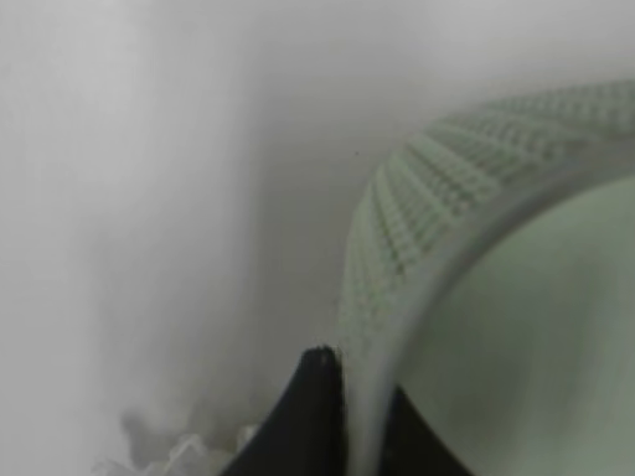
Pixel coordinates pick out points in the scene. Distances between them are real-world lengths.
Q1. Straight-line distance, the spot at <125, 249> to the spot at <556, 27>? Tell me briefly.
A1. ~14.7 centimetres

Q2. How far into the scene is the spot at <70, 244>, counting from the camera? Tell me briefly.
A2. I'd say 18.6 centimetres.

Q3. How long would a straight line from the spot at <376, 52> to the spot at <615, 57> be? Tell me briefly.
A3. It's about 7.6 centimetres.

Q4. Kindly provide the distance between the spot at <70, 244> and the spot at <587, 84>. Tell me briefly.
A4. 16.6 centimetres or so.

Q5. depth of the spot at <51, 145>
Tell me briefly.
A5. The depth is 17.6 centimetres.

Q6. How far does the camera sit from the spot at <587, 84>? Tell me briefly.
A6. Close to 19.0 centimetres.

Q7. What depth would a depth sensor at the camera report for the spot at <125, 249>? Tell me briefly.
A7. It's 18.8 centimetres away.

